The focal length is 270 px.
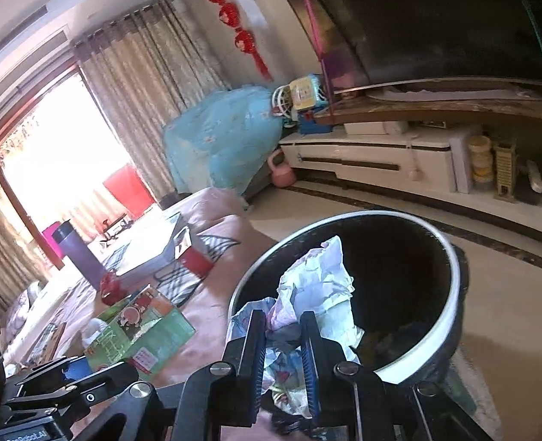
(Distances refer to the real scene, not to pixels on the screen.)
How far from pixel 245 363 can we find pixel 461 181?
1.003 meters

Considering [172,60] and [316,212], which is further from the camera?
[172,60]

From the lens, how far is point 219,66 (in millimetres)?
2348

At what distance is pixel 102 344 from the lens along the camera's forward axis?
151 millimetres

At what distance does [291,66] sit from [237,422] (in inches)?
76.95

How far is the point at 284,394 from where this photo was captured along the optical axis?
10.6 cm

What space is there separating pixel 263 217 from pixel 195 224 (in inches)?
41.38

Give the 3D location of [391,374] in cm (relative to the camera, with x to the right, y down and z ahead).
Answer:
(6.8, 8.5, 11.9)

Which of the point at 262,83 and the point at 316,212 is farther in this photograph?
the point at 262,83

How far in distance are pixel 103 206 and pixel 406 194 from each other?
142.81 inches

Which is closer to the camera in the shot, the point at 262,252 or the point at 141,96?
the point at 262,252

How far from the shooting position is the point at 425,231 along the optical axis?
21.1cm

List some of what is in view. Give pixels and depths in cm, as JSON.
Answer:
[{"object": "bin", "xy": [453, 294], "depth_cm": 14.0}, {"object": "TV stand", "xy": [403, 157], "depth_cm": 93.1}, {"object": "purple bottle", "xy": [77, 255], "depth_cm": 52.9}]

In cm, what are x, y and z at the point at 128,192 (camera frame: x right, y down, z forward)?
(-199.3, -43.1, 331.9)

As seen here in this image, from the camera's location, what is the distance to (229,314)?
0.736ft

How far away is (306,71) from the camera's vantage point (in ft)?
5.110

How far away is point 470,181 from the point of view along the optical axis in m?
0.754

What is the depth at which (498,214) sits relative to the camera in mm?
667
